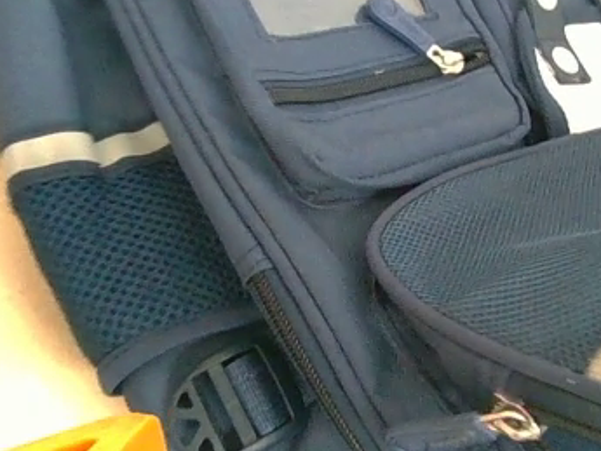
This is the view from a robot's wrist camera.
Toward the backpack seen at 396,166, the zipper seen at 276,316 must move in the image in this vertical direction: up.
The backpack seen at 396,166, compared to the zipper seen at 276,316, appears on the right side in the image.
